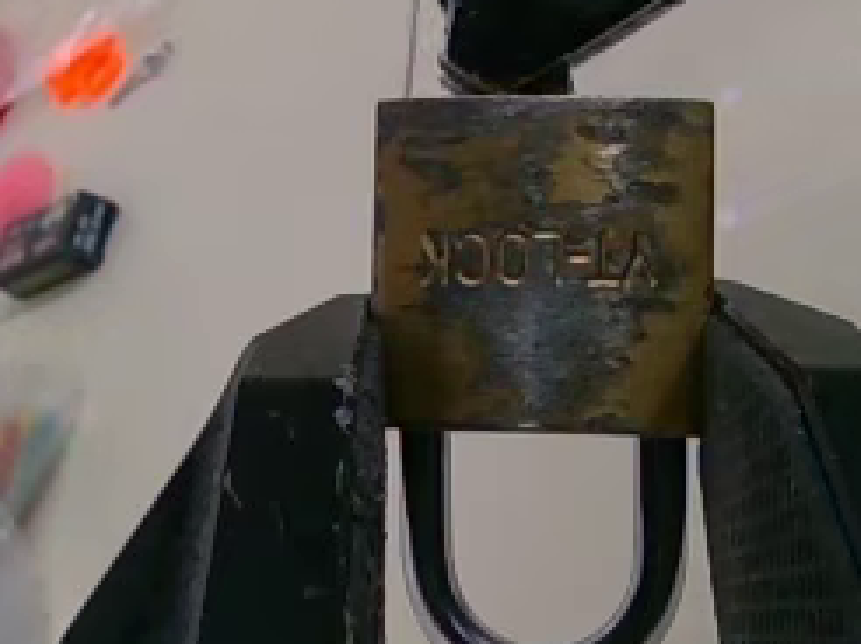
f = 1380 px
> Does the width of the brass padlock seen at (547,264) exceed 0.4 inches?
yes
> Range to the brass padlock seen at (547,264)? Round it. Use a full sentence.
The depth of the brass padlock seen at (547,264) is 4 inches.
